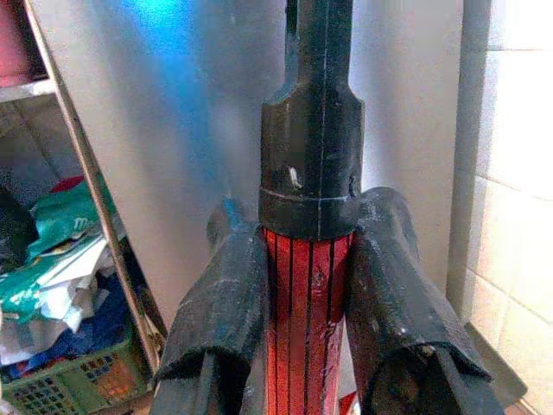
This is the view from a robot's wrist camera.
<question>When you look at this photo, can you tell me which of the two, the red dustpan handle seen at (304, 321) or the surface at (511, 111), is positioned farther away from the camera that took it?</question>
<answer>The surface at (511, 111), it's more distant.</answer>
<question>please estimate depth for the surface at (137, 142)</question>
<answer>44.7 centimeters from the camera.</answer>
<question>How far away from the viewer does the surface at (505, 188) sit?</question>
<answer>It's about 65.7 centimeters away.</answer>
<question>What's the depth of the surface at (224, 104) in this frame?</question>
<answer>Estimated at 45.7 centimeters.</answer>
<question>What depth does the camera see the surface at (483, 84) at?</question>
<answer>64.7 centimeters.</answer>
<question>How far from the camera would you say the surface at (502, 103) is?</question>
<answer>I'd say 61.9 centimeters.</answer>
